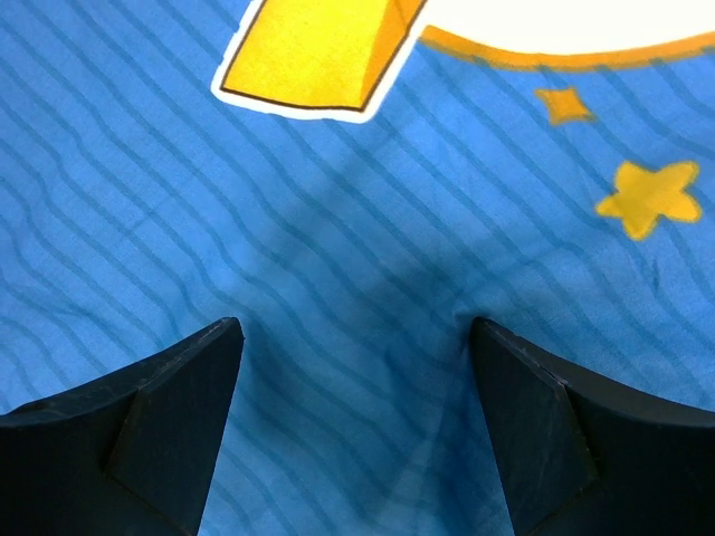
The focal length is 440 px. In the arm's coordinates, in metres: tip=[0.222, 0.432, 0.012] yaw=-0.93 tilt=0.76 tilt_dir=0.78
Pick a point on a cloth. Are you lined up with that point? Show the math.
Cloth: pixel (168, 222)
Spot straight below the gripper: (353, 327)
Gap right in the picture ~ -0.064 m
Gap up in the picture ~ 0.036 m
Picture right, in the arm's axes = (cos(yaw), sin(yaw)) = (cos(-0.93), sin(-0.93)) = (0.598, -0.802)
Picture up, in the arm's axes = (-sin(yaw), cos(yaw)) = (0.802, 0.598)
Move = gap right * picture right + gap up * picture up = -0.064 * (0.598, -0.802) + 0.036 * (0.802, 0.598) = (-0.009, 0.073) m
New position = tip + move = (0.222, 0.432) + (-0.009, 0.073) = (0.213, 0.505) m
Length of the move = sqrt((-0.009)**2 + 0.073**2) = 0.074 m
Lined up (within 0.02 m)? 0.074 >= 0.02, so no
